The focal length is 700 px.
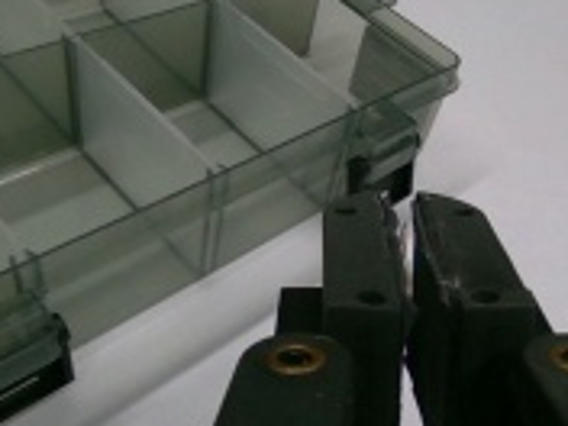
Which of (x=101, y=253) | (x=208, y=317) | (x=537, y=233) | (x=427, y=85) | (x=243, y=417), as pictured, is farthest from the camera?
(x=537, y=233)

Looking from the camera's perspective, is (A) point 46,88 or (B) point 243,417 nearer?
(B) point 243,417

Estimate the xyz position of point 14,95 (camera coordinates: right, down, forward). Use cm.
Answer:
(-7.2, -3.2, 20.0)

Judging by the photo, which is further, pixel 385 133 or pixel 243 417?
pixel 385 133

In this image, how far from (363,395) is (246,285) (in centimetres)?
11.9

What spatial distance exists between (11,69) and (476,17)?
0.215m

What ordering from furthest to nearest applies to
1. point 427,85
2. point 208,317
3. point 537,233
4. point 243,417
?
point 537,233
point 427,85
point 208,317
point 243,417

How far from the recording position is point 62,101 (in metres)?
0.213

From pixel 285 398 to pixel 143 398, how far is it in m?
0.111

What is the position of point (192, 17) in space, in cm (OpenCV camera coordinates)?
(-2.8, -6.0, 22.4)

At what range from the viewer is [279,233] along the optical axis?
214 mm

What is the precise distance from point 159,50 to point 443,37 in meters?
0.140

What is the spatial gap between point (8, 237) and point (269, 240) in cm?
8.2

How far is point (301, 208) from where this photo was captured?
21.1 centimetres

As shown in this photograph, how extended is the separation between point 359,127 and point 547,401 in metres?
0.139

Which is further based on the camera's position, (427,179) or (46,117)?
(427,179)

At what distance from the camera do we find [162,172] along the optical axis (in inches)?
7.50

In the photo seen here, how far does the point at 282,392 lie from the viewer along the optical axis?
7.0 centimetres

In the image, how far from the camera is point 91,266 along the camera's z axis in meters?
0.158

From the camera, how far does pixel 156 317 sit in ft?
0.615

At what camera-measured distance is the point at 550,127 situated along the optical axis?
27.7cm

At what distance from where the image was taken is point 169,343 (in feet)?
0.597

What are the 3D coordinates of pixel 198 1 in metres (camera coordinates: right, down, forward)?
(-0.025, -0.064, 0.221)
